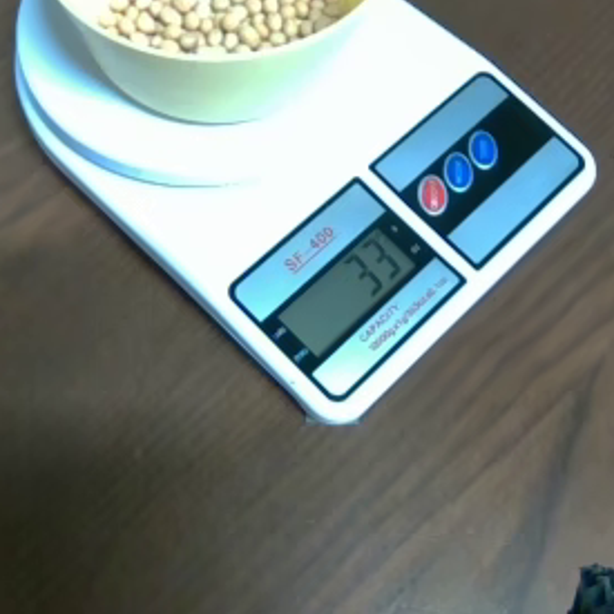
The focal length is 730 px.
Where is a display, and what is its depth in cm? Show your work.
Position in the image: (371, 266)
Opposite edges: (328, 270), (367, 313)
Apparent span = √((367 - 328)² + (313 - 270)²) = 58 px
True span ≈ 2.0 cm
Distance from the camera = focal length × true span / apparent span = 730 × 2.0 / 58 = 25.2 cm
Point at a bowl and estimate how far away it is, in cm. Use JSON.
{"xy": [222, 88], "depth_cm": 22.3}
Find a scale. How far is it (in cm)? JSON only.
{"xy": [338, 217], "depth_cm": 25.9}
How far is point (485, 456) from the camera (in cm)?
24.7
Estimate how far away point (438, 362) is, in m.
0.26
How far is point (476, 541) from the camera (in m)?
0.24
